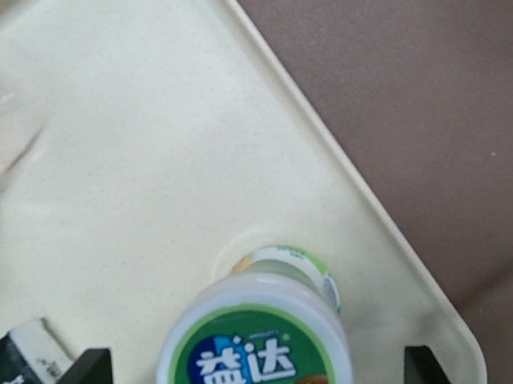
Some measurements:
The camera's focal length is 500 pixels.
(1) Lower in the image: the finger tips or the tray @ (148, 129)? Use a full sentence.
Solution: The finger tips are lower in the image.
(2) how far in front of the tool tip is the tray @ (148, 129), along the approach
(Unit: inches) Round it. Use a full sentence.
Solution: Along the gripper's pointing direction, the tray @ (148, 129) lies ahead of the fingertips by 3 in.
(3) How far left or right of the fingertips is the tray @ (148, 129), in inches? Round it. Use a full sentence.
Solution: Compared with the fingertips, the tray @ (148, 129) sits off to the side by 2 in to the left.
